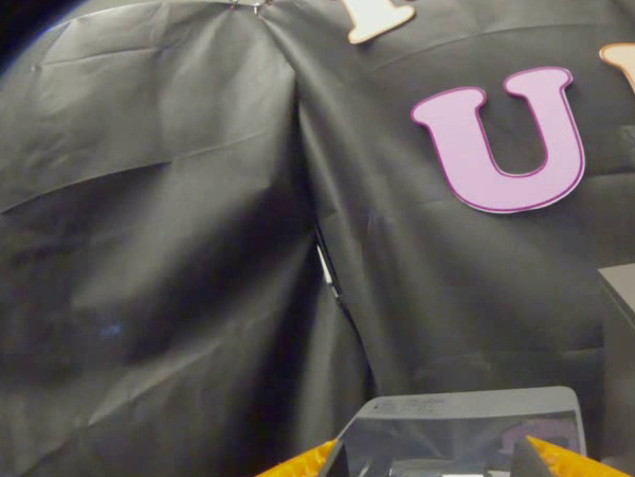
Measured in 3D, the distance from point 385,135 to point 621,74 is 24 cm.
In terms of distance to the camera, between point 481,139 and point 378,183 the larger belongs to point 378,183.
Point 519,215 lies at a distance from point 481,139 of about 9 cm.
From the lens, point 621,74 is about 20 cm away.
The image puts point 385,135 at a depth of 32 cm.
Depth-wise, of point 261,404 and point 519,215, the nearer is point 519,215.
